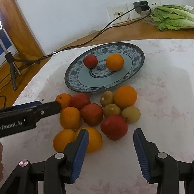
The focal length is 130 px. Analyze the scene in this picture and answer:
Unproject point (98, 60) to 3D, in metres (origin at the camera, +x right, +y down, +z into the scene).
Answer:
(0.002, -0.089, 0.298)

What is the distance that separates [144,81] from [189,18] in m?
0.320

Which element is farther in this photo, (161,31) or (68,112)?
(161,31)

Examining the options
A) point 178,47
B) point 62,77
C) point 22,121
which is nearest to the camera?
point 22,121

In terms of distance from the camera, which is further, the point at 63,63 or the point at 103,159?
the point at 63,63

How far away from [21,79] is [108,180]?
0.508 meters

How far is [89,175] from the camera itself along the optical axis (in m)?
0.137

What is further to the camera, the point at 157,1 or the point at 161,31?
the point at 157,1

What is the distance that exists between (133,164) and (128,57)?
214mm

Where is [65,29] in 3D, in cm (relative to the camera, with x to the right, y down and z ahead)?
(-14.2, -28.5, 46.8)

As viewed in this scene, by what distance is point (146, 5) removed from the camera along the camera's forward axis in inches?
14.76

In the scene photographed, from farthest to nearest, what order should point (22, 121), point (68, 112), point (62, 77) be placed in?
point (62, 77) → point (68, 112) → point (22, 121)

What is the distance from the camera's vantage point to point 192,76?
0.566 ft

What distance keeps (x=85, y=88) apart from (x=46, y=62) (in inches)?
12.16

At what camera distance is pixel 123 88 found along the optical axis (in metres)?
0.176

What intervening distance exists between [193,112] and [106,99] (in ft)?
0.427

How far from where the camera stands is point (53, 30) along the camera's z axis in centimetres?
45.8

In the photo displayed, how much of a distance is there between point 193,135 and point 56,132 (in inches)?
8.22

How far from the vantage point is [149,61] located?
0.239 metres

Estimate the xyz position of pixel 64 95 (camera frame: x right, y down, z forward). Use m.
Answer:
(-0.056, -0.002, 0.214)

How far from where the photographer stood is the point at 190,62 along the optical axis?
7.66 inches

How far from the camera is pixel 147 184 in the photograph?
0.347 ft

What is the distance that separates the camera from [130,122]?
0.155 m
